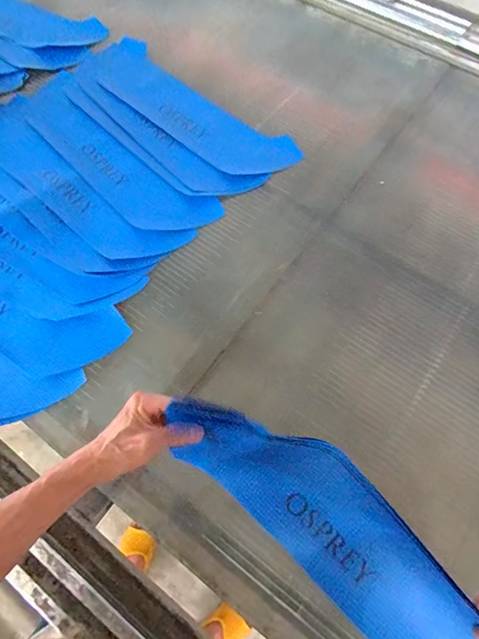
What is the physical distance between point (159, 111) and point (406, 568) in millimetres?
805

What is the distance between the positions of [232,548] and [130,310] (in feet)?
1.134

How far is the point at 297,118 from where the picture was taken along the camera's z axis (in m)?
0.740

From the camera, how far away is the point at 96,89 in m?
0.748

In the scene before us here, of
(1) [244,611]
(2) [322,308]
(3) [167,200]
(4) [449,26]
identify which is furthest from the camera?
(4) [449,26]

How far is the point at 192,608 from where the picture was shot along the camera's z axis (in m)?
1.009

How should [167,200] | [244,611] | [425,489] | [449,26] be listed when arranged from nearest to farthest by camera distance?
[244,611]
[425,489]
[167,200]
[449,26]

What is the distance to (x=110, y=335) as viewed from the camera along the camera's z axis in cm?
56.1

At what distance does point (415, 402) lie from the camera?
0.542 metres

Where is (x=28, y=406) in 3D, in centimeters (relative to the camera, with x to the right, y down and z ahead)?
(-28.1, 11.6, 52.0)

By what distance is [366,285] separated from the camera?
2.002 feet

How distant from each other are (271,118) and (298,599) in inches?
29.95

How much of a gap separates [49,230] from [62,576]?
483 mm

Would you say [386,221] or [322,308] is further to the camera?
[386,221]

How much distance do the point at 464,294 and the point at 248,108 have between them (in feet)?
1.679

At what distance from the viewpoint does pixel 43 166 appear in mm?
668

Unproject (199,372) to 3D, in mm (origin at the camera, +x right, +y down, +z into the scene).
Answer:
(-56, 74, 552)

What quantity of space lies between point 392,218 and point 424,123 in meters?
0.230

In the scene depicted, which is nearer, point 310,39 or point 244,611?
point 244,611

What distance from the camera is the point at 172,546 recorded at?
0.469m

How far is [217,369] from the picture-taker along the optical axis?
0.555 meters

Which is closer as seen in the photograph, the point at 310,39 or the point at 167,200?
the point at 167,200

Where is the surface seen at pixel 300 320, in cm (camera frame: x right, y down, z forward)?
(9.2, 0.2, 58.7)
